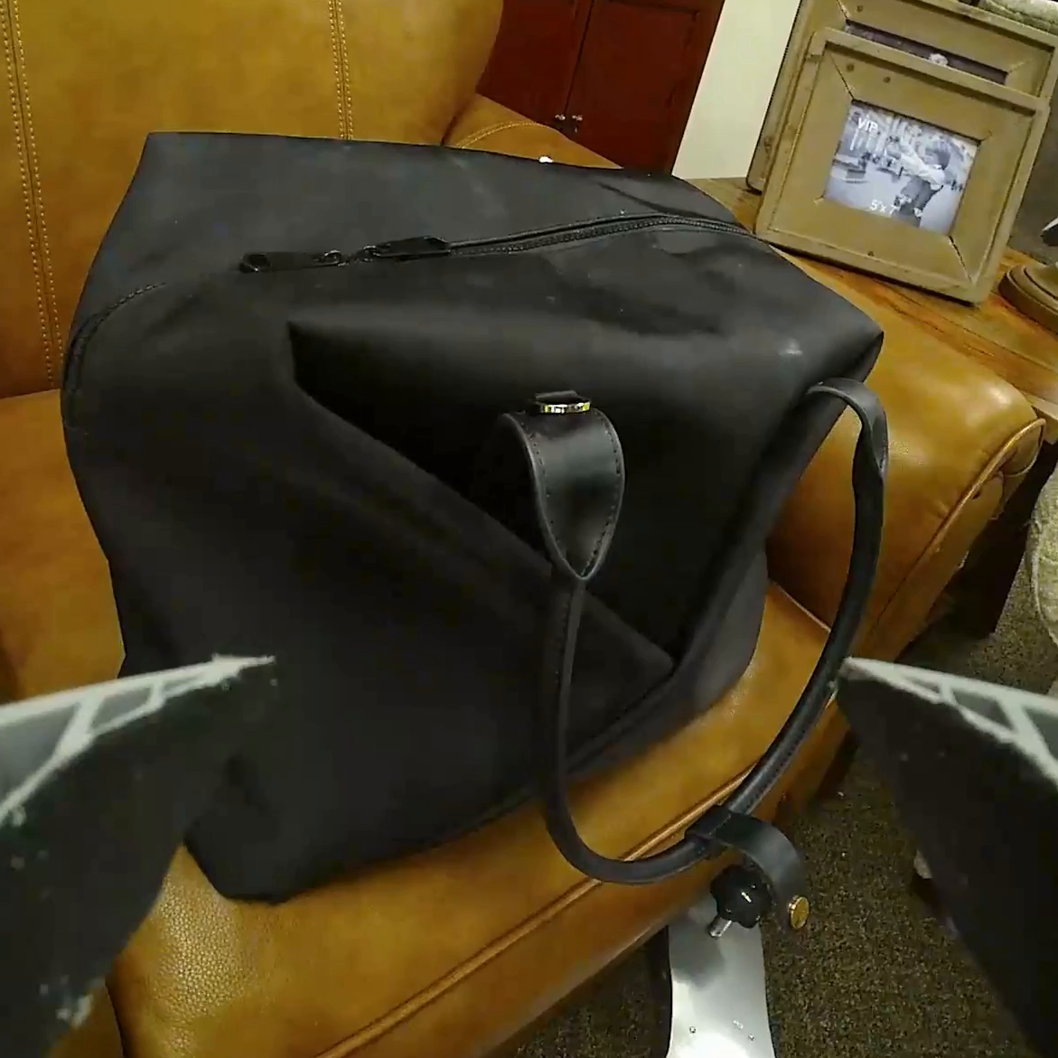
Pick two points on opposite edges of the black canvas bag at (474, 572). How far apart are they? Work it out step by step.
Actual size ≈ 33.2 cm
Edge pixels: (474, 827), (475, 153)
Size in the image = √((475 − 474)² + (827 − 153)²) = 674 px
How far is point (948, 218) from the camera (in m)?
1.026
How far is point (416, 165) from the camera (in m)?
0.427
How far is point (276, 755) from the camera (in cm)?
35.0
